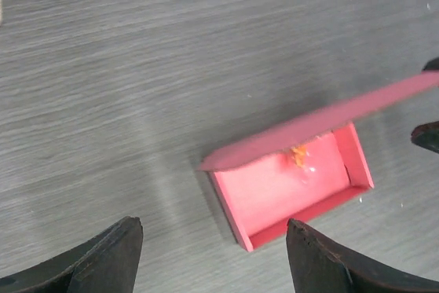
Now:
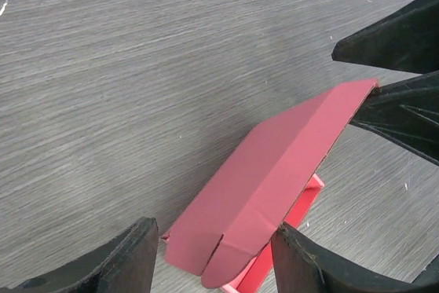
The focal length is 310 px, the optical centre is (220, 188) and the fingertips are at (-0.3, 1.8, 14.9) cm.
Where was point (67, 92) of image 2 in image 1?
[155, 43]
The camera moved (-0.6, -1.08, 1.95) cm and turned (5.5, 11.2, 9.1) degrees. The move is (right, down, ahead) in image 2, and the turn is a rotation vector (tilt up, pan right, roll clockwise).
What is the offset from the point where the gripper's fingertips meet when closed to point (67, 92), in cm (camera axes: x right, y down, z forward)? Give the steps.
Match in image 1: (155, 43)
Lens distortion: small
Corrected for the turn = (155, 43) rotated by (-5.5, -11.2, -9.1) degrees = (71, 86)
Shift in y = 86 - 92 = -6 px, too small to triangulate
Estimated depth: about 21.8 cm
Right of the camera: about -10.9 cm
Down from the camera: about -6.9 cm
Offset = (right, down, depth) - fingertips = (-10.9, -6.9, 21.8) - (-0.3, 1.8, 14.9) = (-10.6, -8.7, 6.9) cm
If I closed now, would that point be between the fingertips? no
